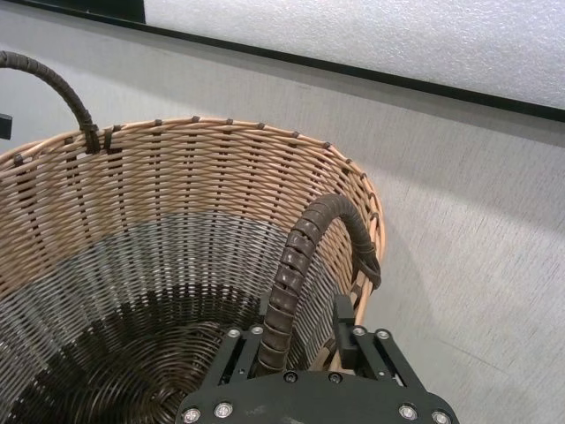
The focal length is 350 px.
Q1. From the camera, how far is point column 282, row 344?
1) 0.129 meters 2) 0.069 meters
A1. 1) 0.129 meters

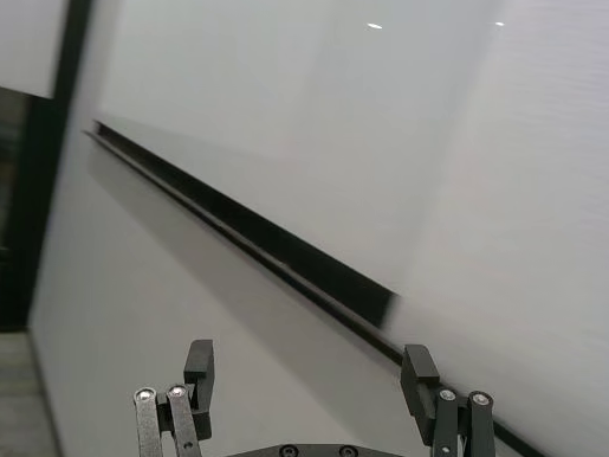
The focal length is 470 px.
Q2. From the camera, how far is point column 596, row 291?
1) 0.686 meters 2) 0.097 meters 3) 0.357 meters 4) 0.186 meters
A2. 3) 0.357 meters

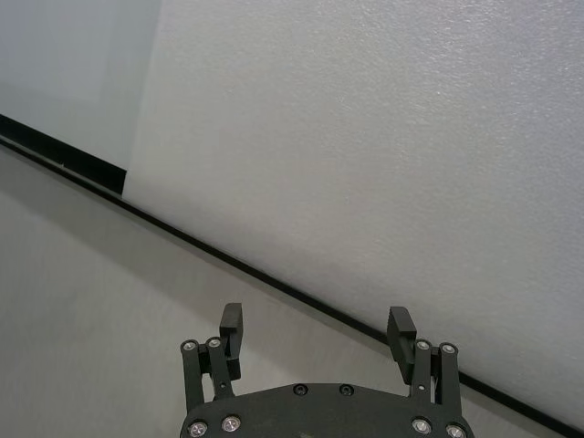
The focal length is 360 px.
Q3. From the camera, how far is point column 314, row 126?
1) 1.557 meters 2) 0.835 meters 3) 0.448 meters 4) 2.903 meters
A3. 3) 0.448 meters

